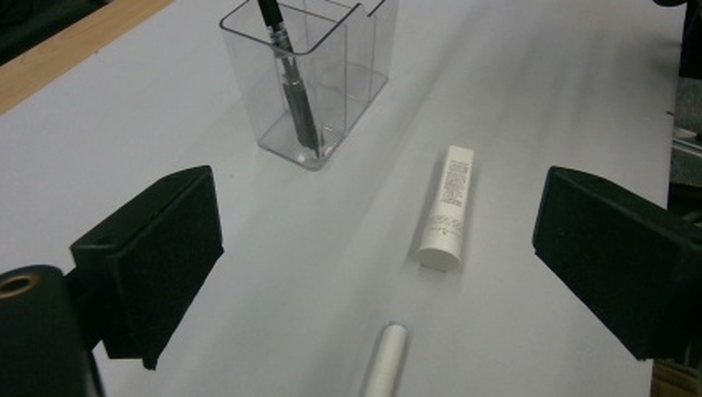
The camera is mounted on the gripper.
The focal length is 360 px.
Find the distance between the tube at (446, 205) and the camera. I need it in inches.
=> 9.0 in.
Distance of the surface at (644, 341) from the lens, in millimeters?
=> 67 mm.
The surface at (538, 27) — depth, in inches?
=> 14.5 in.
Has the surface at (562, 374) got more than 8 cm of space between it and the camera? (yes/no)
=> Yes.
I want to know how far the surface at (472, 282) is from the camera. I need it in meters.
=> 0.225 m.
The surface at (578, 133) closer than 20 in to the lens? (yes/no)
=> Yes.
